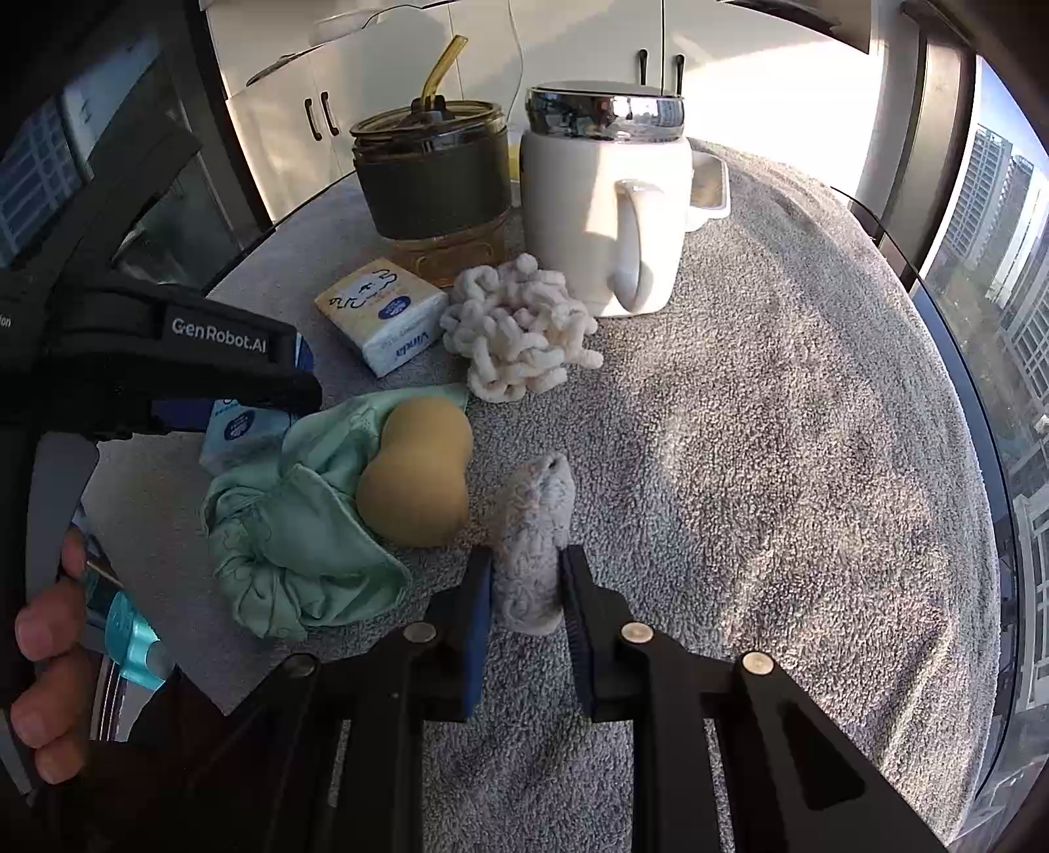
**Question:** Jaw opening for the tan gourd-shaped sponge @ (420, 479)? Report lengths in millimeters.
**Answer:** Around 35 millimeters across.

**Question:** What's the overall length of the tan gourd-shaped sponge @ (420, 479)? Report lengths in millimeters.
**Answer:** I'd say 54 millimeters.

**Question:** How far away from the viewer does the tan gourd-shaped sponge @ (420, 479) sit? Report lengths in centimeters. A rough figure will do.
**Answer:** 13 centimeters or so.

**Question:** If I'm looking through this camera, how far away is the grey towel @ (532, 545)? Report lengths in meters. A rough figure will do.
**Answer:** Somewhere near 0.11 meters.

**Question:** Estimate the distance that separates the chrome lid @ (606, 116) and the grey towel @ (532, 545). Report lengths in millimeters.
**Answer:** About 167 millimeters, straight-line.

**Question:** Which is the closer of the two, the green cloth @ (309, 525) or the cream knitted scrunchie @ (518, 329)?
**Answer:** The green cloth is nearer the lens.

